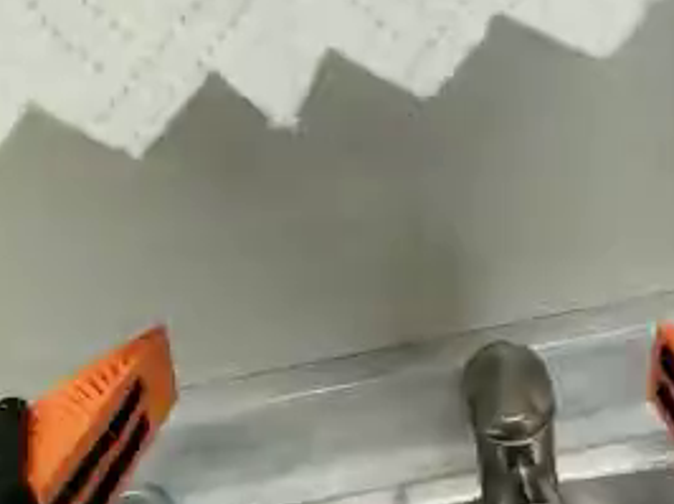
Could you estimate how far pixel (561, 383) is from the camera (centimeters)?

43.7 centimeters from the camera.

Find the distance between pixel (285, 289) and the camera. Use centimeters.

Around 40.8 centimeters.

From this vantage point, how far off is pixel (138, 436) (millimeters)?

Roughly 173 millimeters.

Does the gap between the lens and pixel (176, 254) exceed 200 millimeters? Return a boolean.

True

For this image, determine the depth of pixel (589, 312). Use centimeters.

About 42.9 centimeters from the camera.

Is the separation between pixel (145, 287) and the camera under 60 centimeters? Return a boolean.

True

